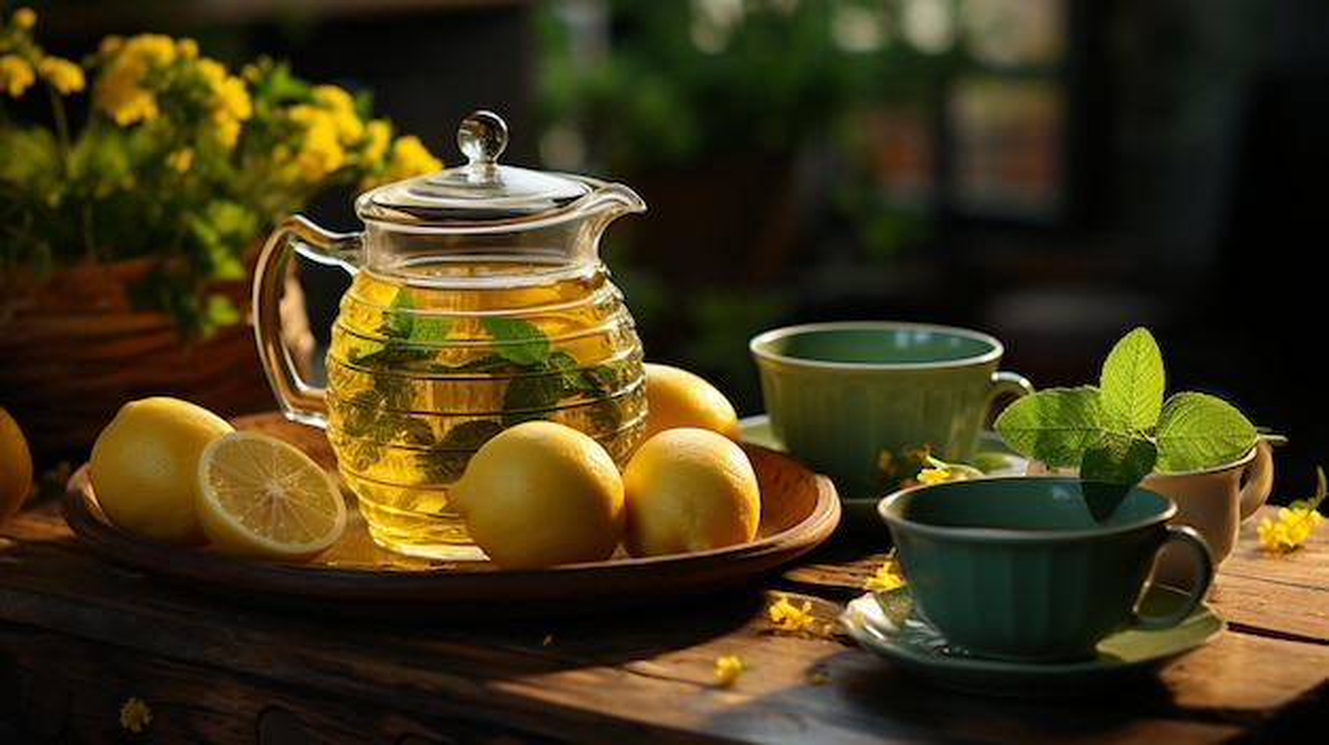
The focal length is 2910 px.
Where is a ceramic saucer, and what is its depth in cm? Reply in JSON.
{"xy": [1020, 676], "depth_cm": 114.1}
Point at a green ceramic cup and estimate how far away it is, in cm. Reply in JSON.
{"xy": [1039, 561], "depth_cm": 114.0}
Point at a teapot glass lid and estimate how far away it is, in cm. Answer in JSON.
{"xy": [474, 185], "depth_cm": 132.2}
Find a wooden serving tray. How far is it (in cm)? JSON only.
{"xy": [465, 580], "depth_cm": 122.3}
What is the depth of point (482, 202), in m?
1.309
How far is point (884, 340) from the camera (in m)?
1.503
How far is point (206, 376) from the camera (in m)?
1.611
